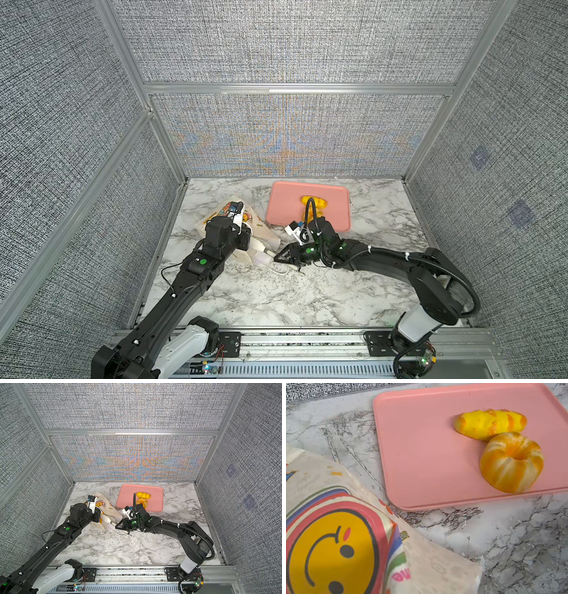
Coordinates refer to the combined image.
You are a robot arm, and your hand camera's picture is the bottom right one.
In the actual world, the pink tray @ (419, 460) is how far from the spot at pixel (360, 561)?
~29.6 cm

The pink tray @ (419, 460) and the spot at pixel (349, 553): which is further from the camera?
the pink tray @ (419, 460)

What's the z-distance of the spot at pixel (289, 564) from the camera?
~12.8 cm

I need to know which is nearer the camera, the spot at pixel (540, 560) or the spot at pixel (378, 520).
the spot at pixel (378, 520)

